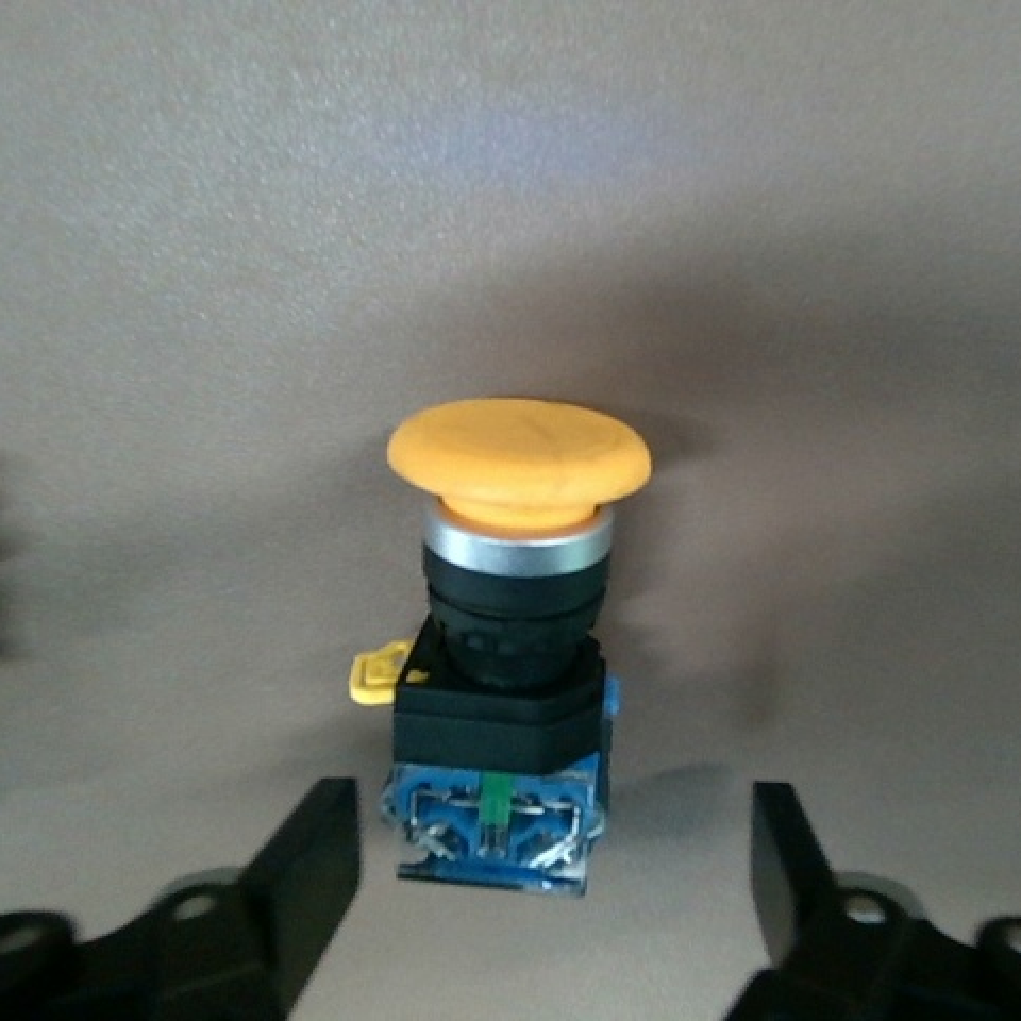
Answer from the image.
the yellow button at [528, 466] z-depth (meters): 0.114
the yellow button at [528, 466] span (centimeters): 3.8
